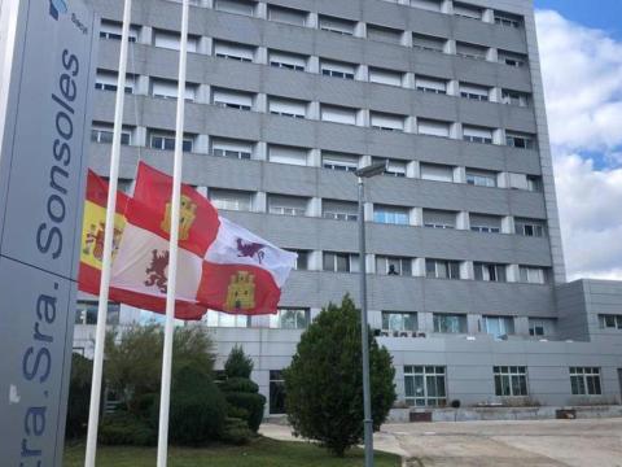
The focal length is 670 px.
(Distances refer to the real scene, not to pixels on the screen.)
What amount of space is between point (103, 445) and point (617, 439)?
16489 mm

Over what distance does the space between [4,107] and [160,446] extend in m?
4.82

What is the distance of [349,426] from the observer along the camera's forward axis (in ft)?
54.4

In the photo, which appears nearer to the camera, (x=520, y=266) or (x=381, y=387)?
(x=381, y=387)

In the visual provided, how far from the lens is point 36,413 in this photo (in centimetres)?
608

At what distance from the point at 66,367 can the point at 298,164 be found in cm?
3891

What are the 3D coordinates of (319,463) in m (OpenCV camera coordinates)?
(0.20, 5.33, 15.55)

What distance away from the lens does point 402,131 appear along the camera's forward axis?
1913 inches

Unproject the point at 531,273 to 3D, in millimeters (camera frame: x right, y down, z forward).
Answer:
(16569, 2965, 49626)

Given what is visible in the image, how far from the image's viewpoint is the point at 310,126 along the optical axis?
150 ft

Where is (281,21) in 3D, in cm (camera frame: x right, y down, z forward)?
(-209, -1525, 4846)

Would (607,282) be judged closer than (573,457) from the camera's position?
No

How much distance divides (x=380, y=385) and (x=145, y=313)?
2495 cm

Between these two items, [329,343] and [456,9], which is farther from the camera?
[456,9]

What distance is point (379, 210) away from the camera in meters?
46.3

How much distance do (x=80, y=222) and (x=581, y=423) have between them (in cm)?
3068

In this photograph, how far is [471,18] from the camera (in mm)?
54170

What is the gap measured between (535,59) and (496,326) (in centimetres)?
2350

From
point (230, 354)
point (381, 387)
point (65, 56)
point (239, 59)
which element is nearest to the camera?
point (65, 56)

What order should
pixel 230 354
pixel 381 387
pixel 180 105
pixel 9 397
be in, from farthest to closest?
pixel 230 354
pixel 381 387
pixel 180 105
pixel 9 397

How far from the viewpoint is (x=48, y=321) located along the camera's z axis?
633 cm

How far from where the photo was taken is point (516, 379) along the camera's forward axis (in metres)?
43.8

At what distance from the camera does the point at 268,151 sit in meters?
44.7
